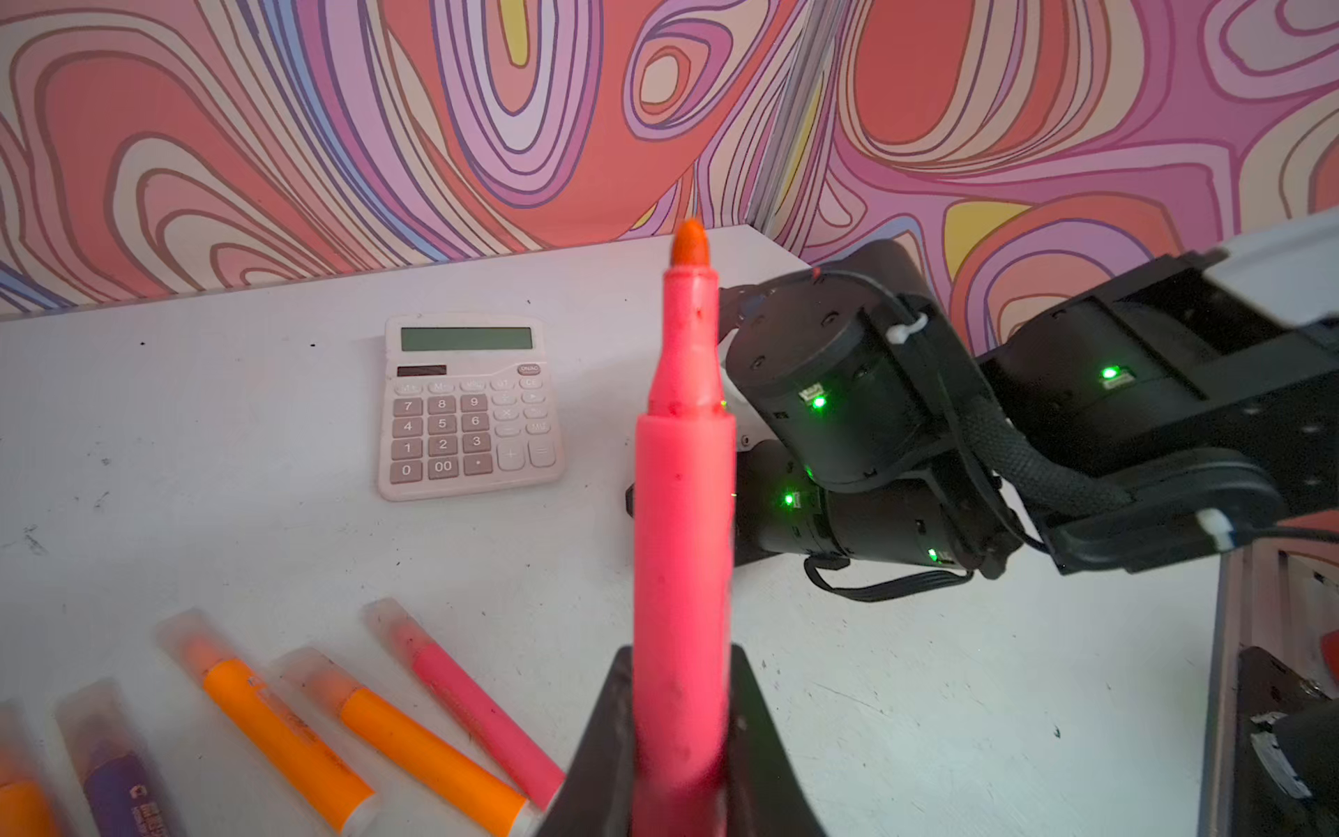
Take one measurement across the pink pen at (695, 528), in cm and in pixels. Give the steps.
Physical size ~ 1.4 cm
Endpoints: (634, 527), (730, 529)
Size in the image = sqrt((730 - 634)**2 + (529 - 527)**2) = 96 px
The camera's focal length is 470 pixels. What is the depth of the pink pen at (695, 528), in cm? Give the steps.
Depth = focal length * physical size / size in the image = 470 * 1.4 / 96 = 6.9 cm
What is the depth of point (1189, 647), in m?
0.373
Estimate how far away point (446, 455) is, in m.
0.318
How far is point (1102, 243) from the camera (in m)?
0.536
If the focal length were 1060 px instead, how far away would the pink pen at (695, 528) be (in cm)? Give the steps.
Depth = focal length * physical size / size in the image = 1060 * 1.4 / 96 = 15.5 cm
